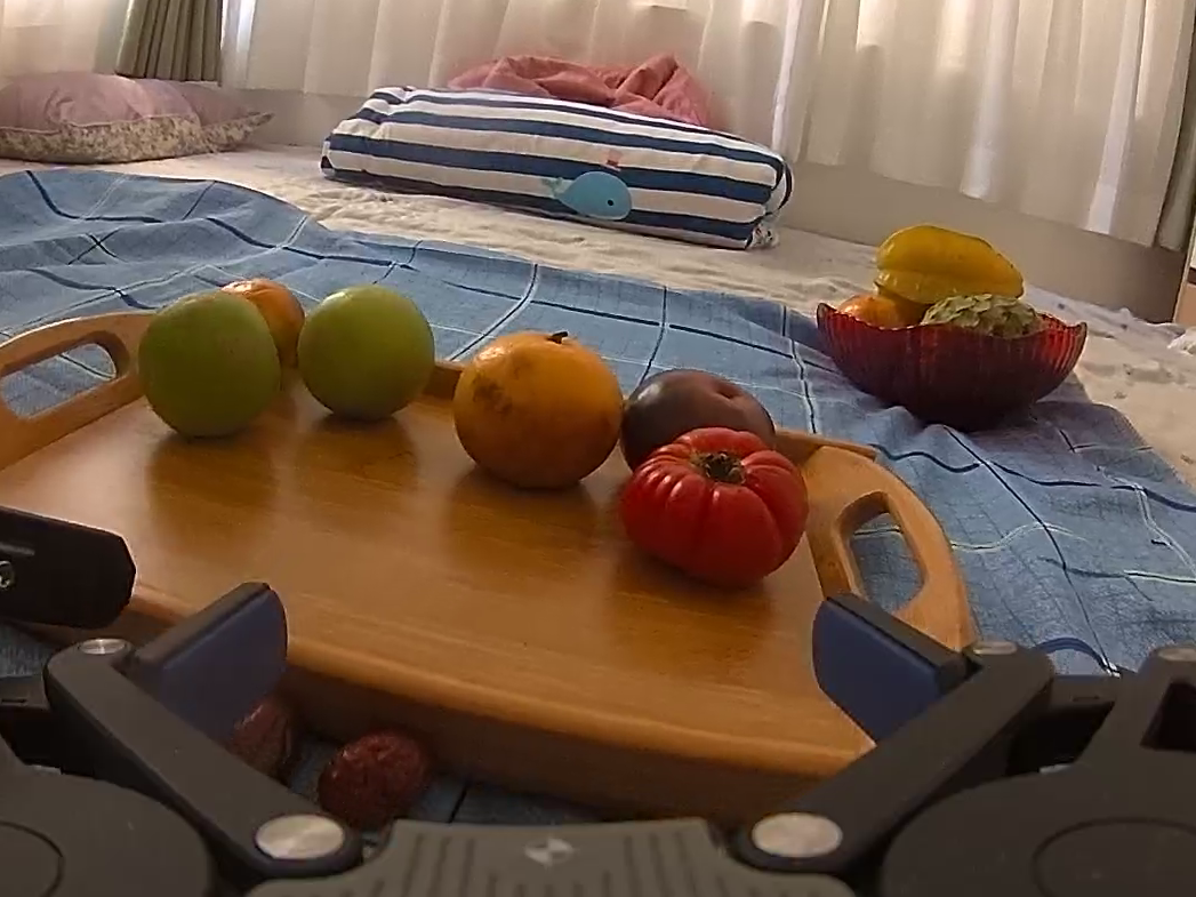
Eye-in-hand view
If a person described the larger orange at x=539, y=405 as being to the left of the tomato at x=723, y=507 here, did they make an error?
Answer: no
Sliding the larger orange at x=539, y=405 straight sideways in the image until it meets the tomato at x=723, y=507, which direction would it travel: right or left?
Answer: right
